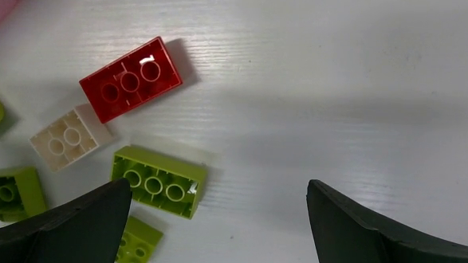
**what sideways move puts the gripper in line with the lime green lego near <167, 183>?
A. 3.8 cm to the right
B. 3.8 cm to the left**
B.

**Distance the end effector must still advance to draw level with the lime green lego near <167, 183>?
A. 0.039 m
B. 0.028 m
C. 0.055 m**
A.

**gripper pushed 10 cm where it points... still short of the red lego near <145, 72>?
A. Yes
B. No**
B.

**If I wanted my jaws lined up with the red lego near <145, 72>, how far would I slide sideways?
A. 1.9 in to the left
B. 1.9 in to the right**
A.

